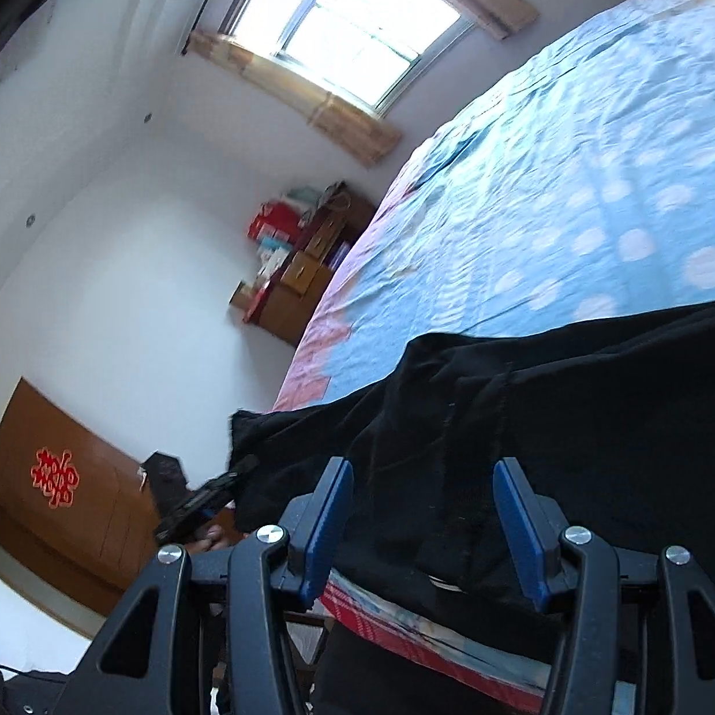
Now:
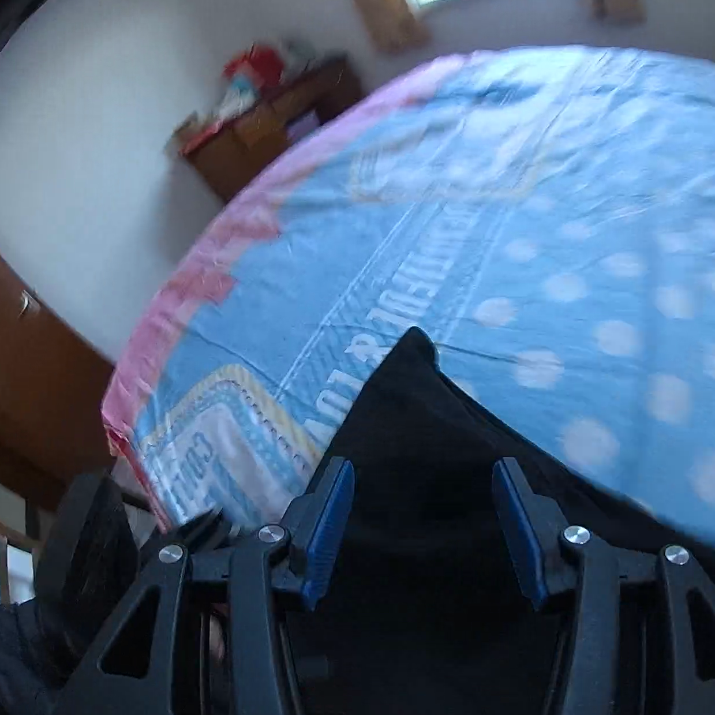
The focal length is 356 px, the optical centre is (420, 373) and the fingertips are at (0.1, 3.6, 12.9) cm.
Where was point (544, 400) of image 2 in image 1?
[555, 308]
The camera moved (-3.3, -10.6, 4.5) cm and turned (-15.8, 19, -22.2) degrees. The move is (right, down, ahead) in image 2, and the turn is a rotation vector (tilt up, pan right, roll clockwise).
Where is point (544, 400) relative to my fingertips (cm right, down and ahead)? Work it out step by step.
Same point in image 1: (555, 308)
Lens distortion: small
With the camera's turn undone = (555, 308) rotated by (15.8, -19, 22.2) degrees = (471, 245)
Shift in y = 245 - 400 = -155 px
Pixels from centre = 245 - 373 = -128 px
Depth = (focal length · move down - pixels from centre · move ahead) / shift = (356 · (-10.6) - (-128) · 4.5) / (-155) = (-3773.6 - (-576)) / (-155) = -3197.6 / (-155) = 20.6 cm
Right of the camera ≈ 7.5 cm
Down from the camera ≈ 1.6 cm
Offset = (right, down, depth) - fingertips = (7.5, 1.6, 20.6) - (0.1, 3.6, 12.9) = (7.4, -2.0, 7.7) cm
Between the fingers? no
